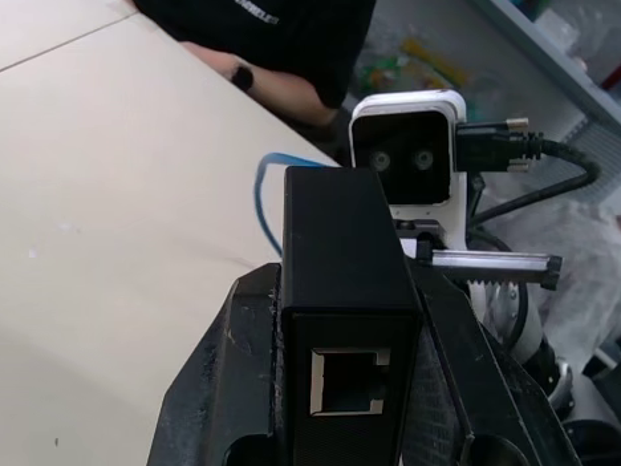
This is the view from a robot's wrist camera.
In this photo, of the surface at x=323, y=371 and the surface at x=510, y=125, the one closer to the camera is the surface at x=323, y=371.
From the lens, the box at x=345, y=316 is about 2.7 inches away.
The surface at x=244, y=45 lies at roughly 34.5 inches from the camera.
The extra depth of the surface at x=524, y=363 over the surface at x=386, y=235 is 9.5 inches.
